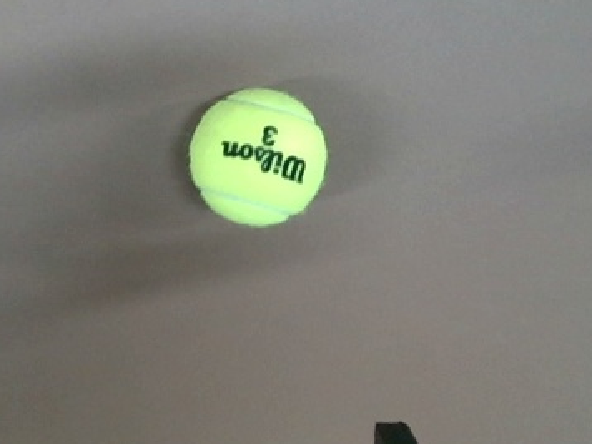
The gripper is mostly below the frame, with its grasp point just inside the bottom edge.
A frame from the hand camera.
With respect to the fingers, the ball near (260, 150) is located on the right.
Measured in the wrist cam image, the ball near (260, 150)'s vertical distance from the end effector's aim line is sixty-eight millimetres up.
The distance from the camera to the ball near (260, 150) comes out to two hundred ninety-seven millimetres.
